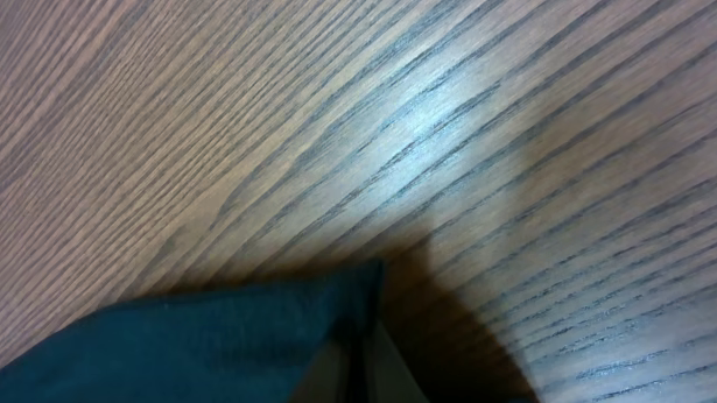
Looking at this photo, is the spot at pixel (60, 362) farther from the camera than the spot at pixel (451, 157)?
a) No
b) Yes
b)
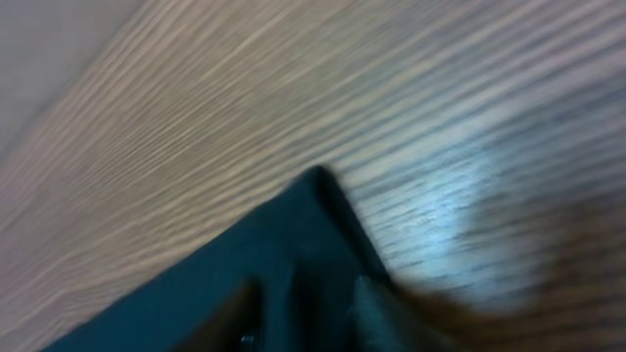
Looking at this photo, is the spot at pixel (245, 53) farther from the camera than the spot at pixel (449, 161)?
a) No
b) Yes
b)
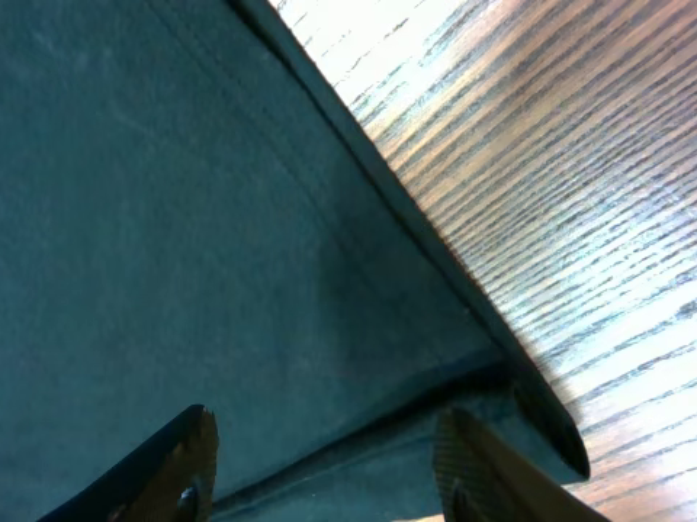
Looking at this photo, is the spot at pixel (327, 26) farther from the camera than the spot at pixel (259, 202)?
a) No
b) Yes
a)
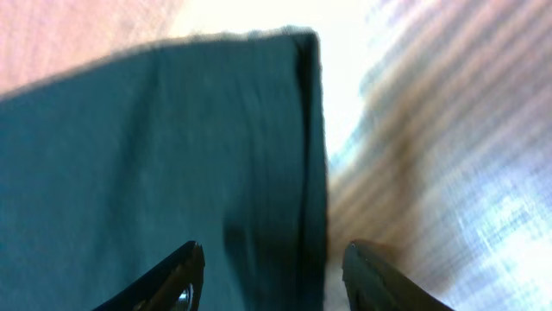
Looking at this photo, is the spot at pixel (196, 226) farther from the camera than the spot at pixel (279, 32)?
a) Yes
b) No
a)
